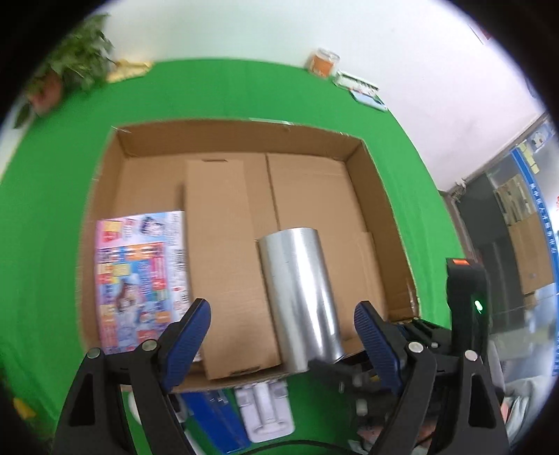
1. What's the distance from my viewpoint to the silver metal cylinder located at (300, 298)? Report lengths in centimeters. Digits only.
21.4
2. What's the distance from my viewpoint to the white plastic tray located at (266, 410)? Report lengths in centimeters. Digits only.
21.8
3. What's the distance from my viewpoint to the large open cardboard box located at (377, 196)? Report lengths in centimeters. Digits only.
35.5
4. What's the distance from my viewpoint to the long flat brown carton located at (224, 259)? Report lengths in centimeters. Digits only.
23.0
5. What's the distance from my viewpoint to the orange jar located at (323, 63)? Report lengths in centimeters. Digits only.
55.3
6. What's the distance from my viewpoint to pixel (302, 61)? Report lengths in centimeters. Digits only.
57.3
